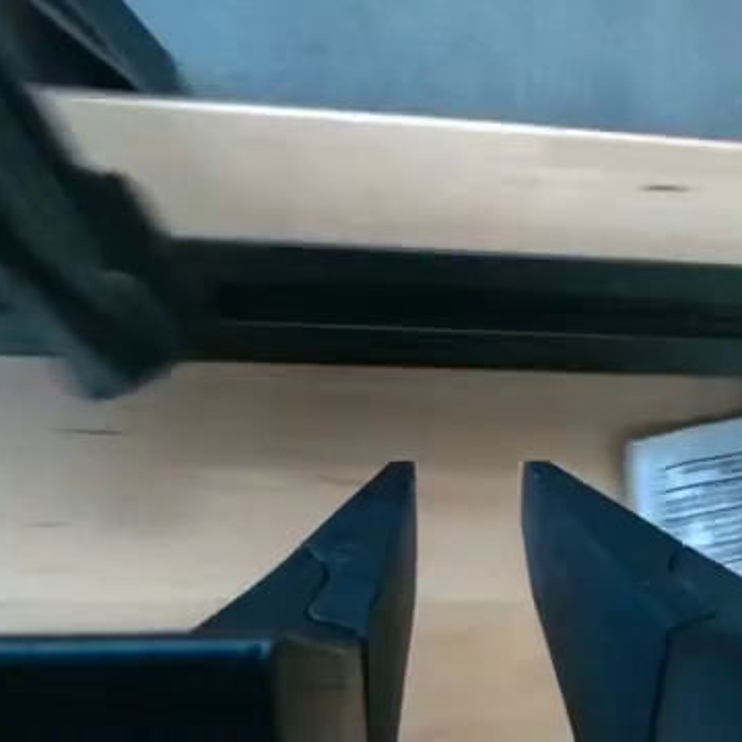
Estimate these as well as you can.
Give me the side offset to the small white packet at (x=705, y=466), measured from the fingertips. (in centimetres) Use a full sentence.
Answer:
The TCP must translate sideways to align with the small white packet at (x=705, y=466), by 5.4 centimetres right.
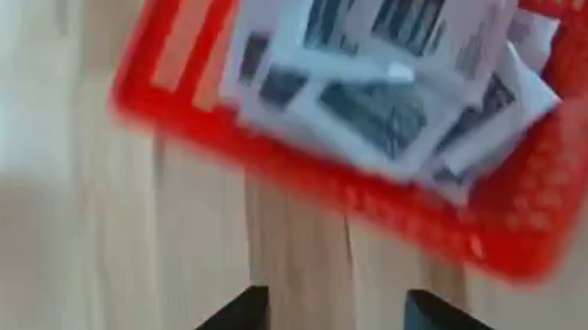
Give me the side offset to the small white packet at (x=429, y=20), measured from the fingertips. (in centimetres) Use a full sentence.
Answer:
The TCP must translate sideways to align with the small white packet at (x=429, y=20), by 3.7 centimetres right.
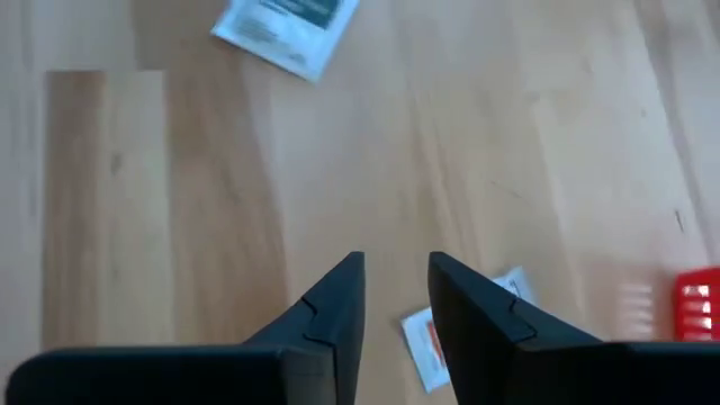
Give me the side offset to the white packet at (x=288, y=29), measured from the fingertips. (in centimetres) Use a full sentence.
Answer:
The TCP must translate sideways to align with the white packet at (x=288, y=29), by 4.8 centimetres left.
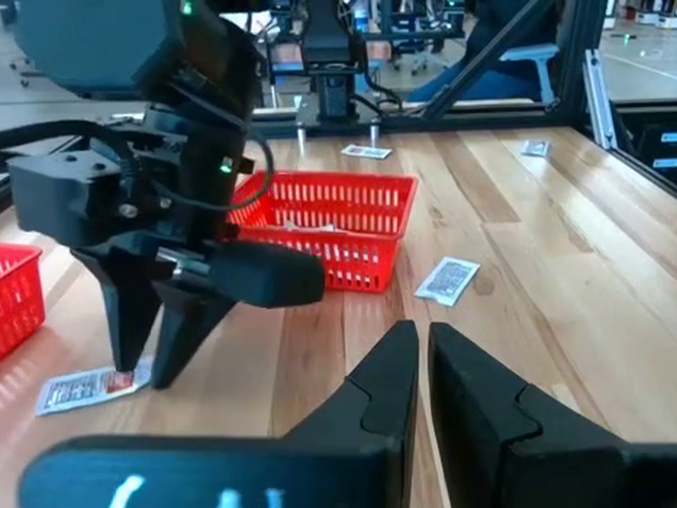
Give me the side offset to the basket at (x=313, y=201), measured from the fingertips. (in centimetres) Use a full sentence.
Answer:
The TCP must translate sideways to align with the basket at (x=313, y=201), by 7.9 centimetres left.
